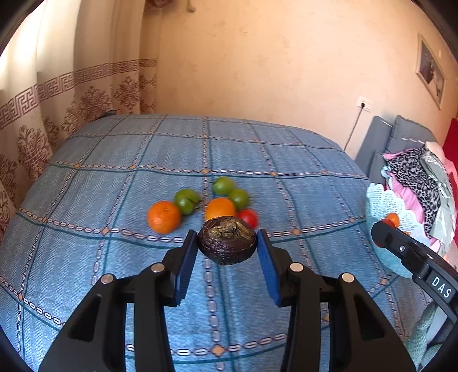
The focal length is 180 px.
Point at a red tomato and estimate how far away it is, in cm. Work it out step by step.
Pixel: (250, 215)
Opposite edges: (241, 210), (257, 223)
Size in pixels = sqrt((257 - 241)**2 + (223 - 210)**2) = 21 px
Real size ~ 2.5 cm
Depth = focal length * real size / size in pixels = 180 * 2.5 / 21 = 21.4 cm
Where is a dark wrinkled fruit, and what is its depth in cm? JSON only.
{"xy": [226, 239], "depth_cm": 10.8}
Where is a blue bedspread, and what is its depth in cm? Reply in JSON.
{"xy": [80, 225], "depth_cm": 17.0}
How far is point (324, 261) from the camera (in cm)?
19.6
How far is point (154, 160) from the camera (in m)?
0.29
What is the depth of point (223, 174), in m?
0.30
